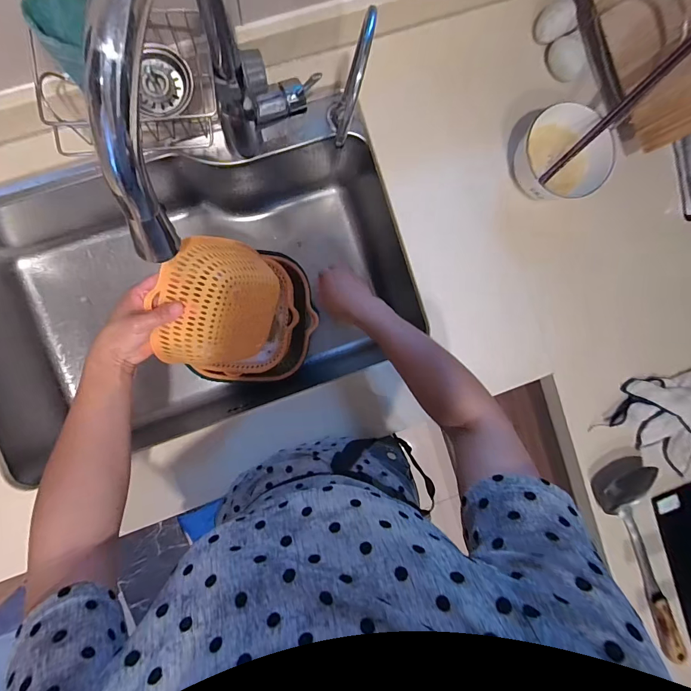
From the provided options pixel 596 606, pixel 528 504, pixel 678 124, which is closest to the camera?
pixel 596 606

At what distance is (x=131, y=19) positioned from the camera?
19.7cm

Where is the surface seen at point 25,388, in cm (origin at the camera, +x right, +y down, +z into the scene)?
(-59.1, 7.9, 65.6)

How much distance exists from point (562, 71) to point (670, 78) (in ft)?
0.44

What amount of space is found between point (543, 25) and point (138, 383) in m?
0.89

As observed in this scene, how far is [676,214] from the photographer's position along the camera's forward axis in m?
0.65

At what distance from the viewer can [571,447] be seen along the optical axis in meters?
0.65

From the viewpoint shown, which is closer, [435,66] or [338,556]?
[338,556]

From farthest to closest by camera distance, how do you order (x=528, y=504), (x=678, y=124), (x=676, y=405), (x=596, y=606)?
(x=676, y=405) → (x=678, y=124) → (x=528, y=504) → (x=596, y=606)

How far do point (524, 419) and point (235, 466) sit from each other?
587mm

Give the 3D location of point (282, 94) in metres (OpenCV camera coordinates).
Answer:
(-0.083, -0.322, 0.473)

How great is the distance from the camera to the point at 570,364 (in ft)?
2.02

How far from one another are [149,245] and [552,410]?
2.185ft

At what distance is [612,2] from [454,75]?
208 millimetres

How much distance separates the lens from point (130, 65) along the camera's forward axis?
0.21 metres

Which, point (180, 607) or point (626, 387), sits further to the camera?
point (626, 387)

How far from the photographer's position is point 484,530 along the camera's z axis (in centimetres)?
30.2

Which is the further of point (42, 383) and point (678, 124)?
point (42, 383)

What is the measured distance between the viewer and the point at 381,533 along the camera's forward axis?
10.68 inches

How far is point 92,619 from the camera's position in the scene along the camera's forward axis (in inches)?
10.95

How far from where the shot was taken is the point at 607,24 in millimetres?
538

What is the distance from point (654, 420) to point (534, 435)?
0.657 feet

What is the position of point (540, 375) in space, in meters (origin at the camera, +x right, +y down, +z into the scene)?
(0.315, 0.048, 0.632)
